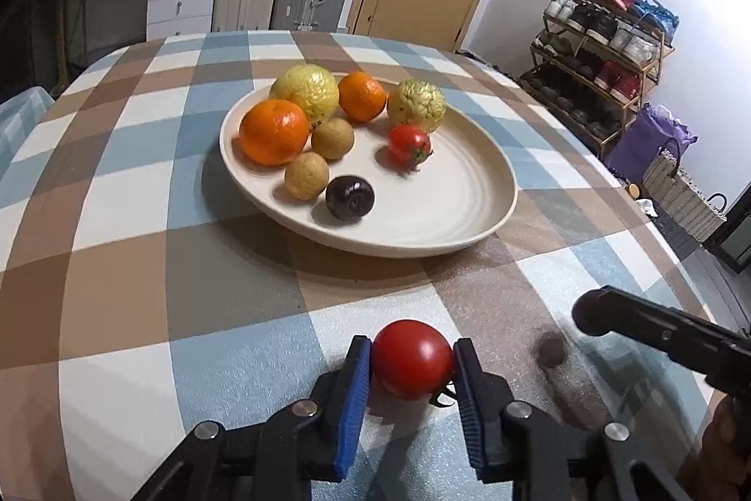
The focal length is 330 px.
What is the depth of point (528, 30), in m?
1.96
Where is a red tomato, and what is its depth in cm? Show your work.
Location: (411, 373)
Edges: (406, 400), (422, 321)
Apparent size = √((422 − 406)² + (400 − 321)²) = 81 px
True size ≈ 3.3 cm
Distance from the camera = focal length × true size / apparent size = 330 × 3.3 / 81 = 13.4 cm
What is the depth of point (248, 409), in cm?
11.9
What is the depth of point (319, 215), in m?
0.19
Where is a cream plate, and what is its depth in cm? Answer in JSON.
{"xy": [474, 239], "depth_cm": 18.2}
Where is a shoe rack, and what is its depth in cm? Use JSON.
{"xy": [597, 60], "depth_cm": 135.6}
